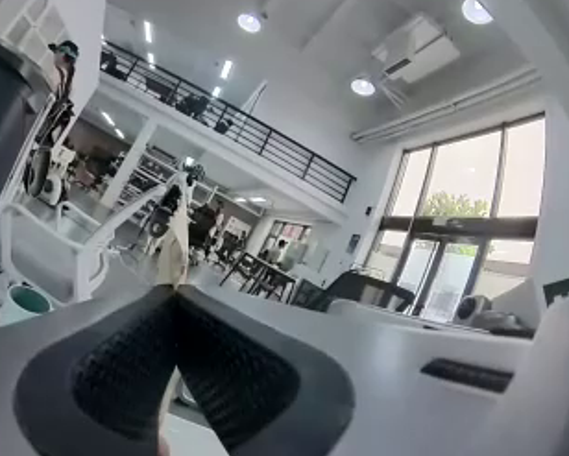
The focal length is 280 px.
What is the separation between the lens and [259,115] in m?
6.397

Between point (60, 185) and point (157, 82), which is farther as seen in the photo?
point (157, 82)

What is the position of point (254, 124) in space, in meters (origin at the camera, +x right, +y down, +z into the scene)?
(-0.626, -2.413, 6.354)

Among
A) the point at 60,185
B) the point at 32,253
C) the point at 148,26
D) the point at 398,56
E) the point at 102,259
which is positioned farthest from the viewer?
the point at 148,26

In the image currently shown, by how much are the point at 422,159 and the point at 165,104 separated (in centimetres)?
582.8

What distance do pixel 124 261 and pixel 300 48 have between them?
20.608 ft

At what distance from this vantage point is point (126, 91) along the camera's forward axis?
4.903 meters

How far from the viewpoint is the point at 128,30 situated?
522.1 centimetres

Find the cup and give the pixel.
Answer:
(32, 300)

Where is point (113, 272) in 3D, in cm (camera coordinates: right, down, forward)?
(-152.5, 49.3, 231.3)

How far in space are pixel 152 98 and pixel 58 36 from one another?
3.759 meters

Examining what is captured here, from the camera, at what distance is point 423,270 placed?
5.073 meters

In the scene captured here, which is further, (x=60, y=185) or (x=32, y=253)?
(x=60, y=185)

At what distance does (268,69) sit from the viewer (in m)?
6.405

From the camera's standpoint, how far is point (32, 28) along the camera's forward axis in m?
1.204

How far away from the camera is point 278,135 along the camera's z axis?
646.4 centimetres

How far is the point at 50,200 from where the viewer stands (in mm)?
2502

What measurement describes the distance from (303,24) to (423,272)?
5535 millimetres
